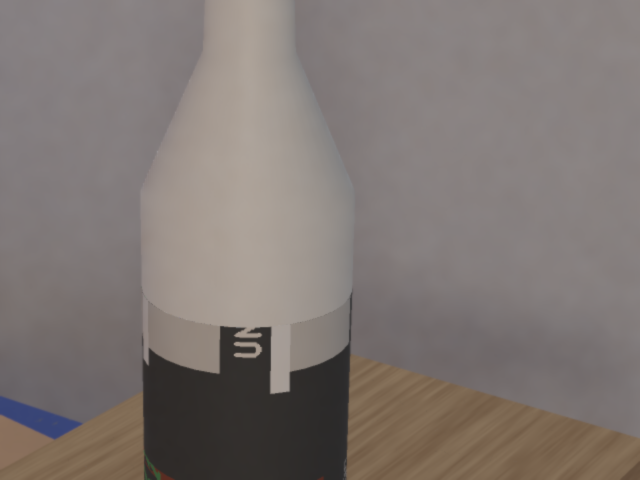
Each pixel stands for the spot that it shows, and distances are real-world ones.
The distance from pixel 265,314 to pixel 485,420 is thirty centimetres.
Of pixel 519,396 and pixel 105,340, the one with the larger depth is pixel 105,340.
Measured from the camera, pixel 442,18 is one hundred twenty-eight centimetres away.
Measured from the camera, the farther of pixel 265,314 and pixel 485,420 is pixel 485,420.
